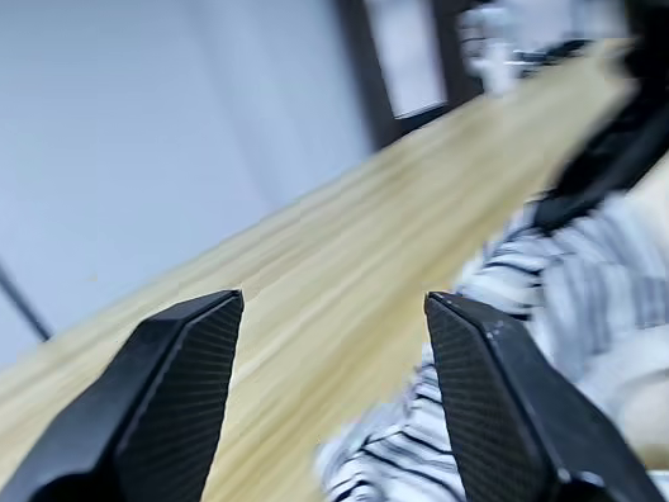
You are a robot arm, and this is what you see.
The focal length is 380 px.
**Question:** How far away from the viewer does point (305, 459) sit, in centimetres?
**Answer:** It's roughly 21.7 cm from the lens.

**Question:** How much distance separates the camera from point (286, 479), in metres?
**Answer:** Its depth is about 0.209 m.

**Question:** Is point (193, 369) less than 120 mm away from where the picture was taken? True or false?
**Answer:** True.

